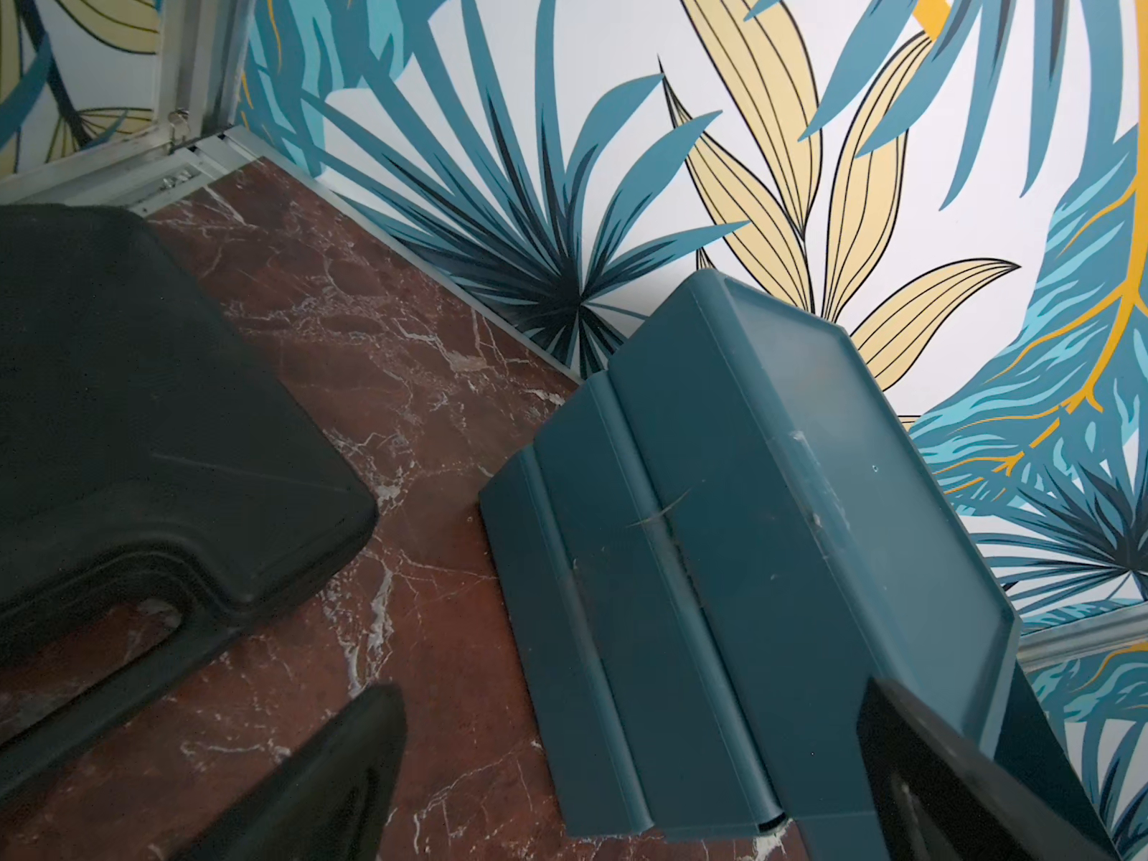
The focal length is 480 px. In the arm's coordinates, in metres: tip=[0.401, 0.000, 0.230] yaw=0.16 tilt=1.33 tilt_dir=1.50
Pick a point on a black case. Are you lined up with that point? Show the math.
Black case: pixel (92, 410)
Spot straight below the gripper: (302, 826)
Error right in the picture ≈ -0.136 m
Error up in the picture ≈ 0.101 m
Picture right, in the arm's axes = (cos(yaw), sin(yaw)) = (cos(0.16), sin(0.16)) = (0.987, 0.159)
Picture up, in the arm's axes = (-sin(yaw), cos(yaw)) = (-0.159, 0.987)
Move = error right × picture right + error up × picture up = -0.136 × (0.987, 0.159) + 0.101 × (-0.159, 0.987) = (-0.150, 0.078) m
New position = tip + move = (0.401, 0.000) + (-0.150, 0.078) = (0.251, 0.078) m
Length of the move = √((-0.150)² + 0.078²) = 0.169 m
Lined up (within 0.02 m)? 0.169 ≥ 0.02, so no
